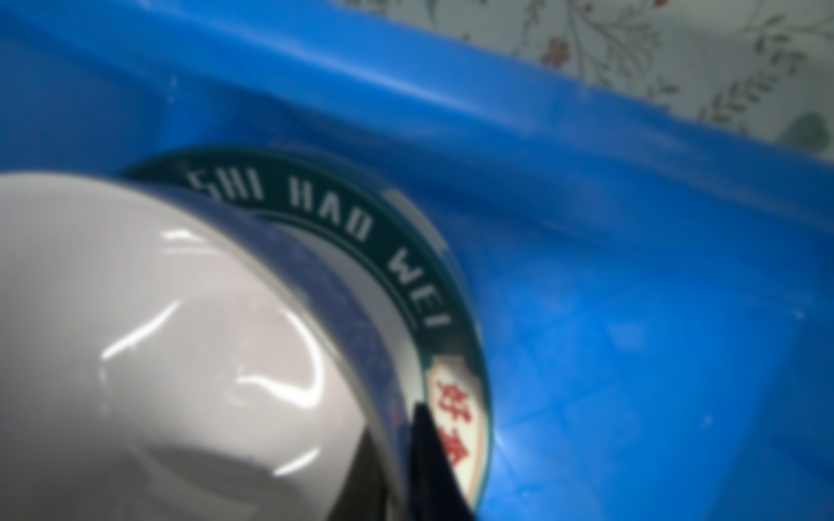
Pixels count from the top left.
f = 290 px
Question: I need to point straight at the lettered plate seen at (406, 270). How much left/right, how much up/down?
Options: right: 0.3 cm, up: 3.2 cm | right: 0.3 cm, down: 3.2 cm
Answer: right: 0.3 cm, up: 3.2 cm

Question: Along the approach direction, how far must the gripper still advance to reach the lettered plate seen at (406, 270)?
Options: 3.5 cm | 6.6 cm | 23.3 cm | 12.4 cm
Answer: 3.5 cm

